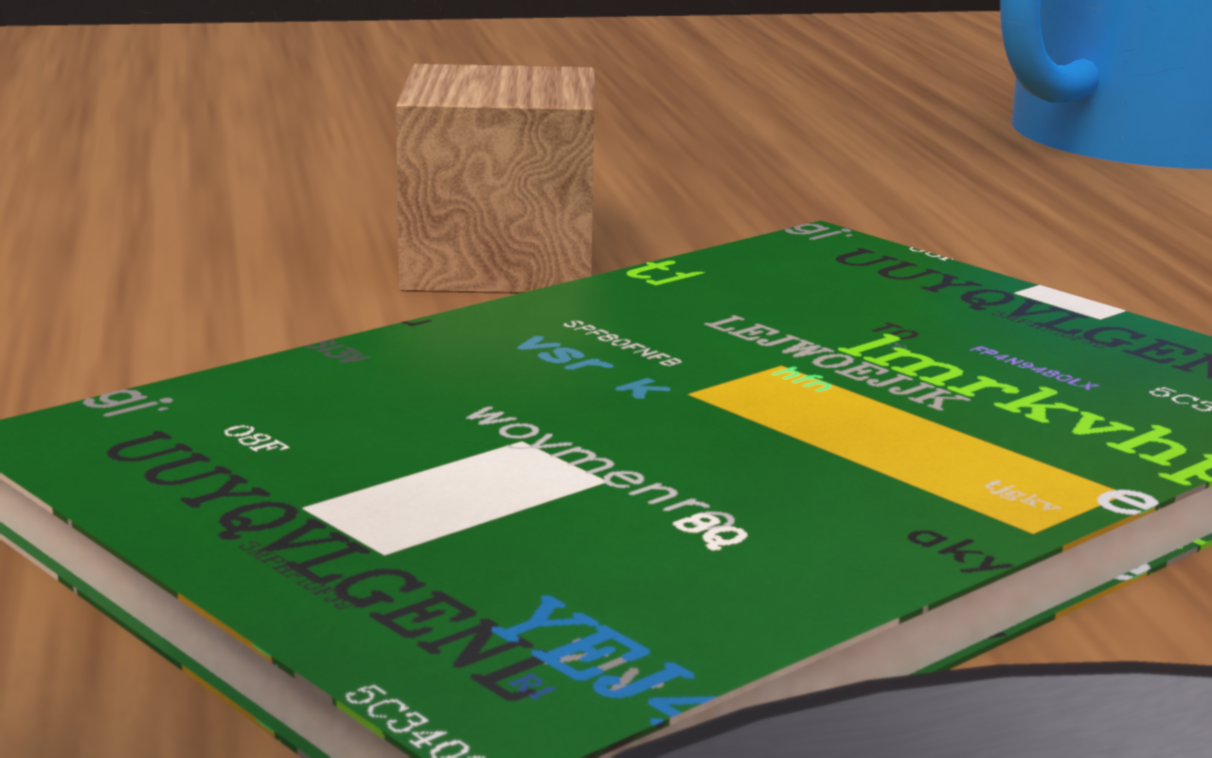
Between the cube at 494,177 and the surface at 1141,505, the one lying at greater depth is the cube at 494,177.
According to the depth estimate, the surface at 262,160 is 53.0 cm from the camera.
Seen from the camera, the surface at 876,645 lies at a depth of 26.6 cm.
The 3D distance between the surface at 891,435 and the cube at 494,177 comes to 12.7 cm.
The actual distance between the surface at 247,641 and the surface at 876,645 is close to 8.1 cm.
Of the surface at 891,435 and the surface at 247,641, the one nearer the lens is the surface at 247,641.
